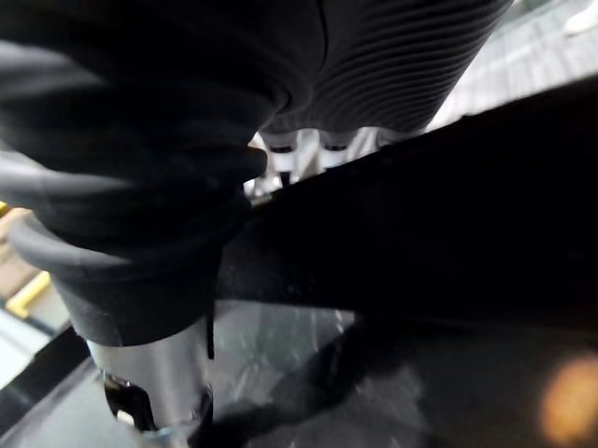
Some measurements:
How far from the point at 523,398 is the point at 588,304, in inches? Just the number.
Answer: 1.3
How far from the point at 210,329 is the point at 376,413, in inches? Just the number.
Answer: 2.4
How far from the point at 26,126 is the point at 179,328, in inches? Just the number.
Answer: 2.1
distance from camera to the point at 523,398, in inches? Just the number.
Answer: 3.0
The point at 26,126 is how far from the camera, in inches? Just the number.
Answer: 1.7
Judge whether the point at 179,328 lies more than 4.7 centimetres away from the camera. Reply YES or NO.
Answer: YES
